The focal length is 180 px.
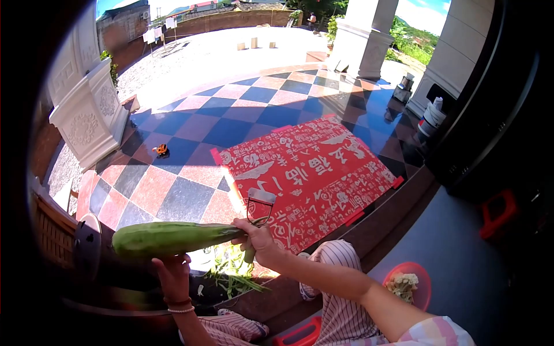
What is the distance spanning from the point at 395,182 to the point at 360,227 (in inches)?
20.48

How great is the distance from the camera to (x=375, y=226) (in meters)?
0.89

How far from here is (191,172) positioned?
96.4 centimetres

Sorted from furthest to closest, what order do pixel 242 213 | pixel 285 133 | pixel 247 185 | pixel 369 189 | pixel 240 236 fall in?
1. pixel 285 133
2. pixel 369 189
3. pixel 247 185
4. pixel 242 213
5. pixel 240 236

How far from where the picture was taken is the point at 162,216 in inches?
29.58

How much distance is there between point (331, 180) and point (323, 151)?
258mm

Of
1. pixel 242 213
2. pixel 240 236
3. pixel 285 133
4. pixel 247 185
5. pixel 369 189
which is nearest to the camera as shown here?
pixel 240 236

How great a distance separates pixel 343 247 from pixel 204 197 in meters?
0.81

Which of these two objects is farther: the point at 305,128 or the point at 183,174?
the point at 305,128

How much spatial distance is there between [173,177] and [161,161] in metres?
0.24

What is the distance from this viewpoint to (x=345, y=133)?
142.1 cm

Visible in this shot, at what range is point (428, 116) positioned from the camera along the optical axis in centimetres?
163.6

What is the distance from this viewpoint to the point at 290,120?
1.40 meters

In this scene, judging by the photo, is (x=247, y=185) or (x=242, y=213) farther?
(x=247, y=185)

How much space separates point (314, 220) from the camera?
0.91m

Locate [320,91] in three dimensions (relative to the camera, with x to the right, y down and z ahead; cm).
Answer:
(24.4, -95.7, 186.1)

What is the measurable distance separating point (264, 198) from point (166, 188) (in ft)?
2.87

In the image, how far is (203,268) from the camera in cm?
64.3

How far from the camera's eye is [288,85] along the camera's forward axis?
185.0cm

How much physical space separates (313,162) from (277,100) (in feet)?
2.69

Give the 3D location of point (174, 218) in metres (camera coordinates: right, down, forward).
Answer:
(-0.670, 0.235, 0.764)

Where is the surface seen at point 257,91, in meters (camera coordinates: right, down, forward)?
(-0.431, -0.878, 1.676)
